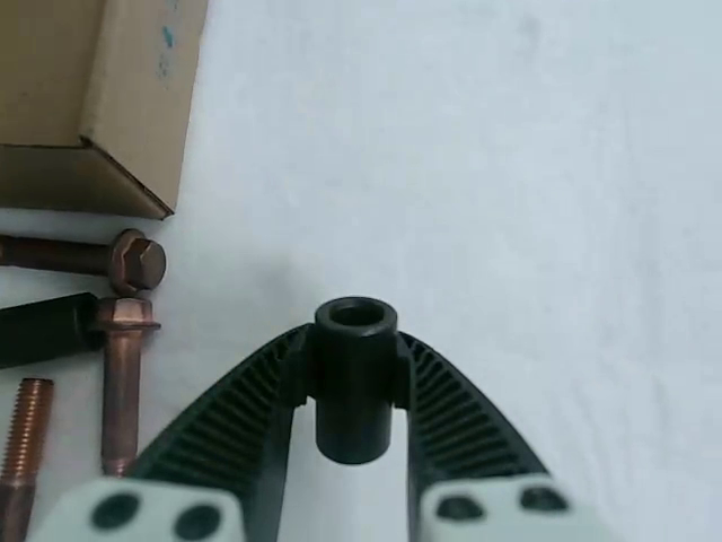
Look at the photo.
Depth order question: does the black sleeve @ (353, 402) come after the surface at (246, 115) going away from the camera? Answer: No
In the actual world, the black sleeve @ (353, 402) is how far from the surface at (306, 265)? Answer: About 5.8 cm apart.
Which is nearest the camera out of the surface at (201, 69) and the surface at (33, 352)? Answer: The nearer one is the surface at (33, 352).
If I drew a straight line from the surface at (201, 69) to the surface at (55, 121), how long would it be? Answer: It's about 7.1 cm.
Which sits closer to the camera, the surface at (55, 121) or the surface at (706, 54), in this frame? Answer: Going with the surface at (55, 121).
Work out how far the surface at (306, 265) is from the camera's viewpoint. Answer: Around 16.6 cm.
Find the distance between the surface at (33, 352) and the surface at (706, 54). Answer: They're about 24.2 cm apart.
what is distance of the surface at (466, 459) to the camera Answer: Maybe 8.7 cm.
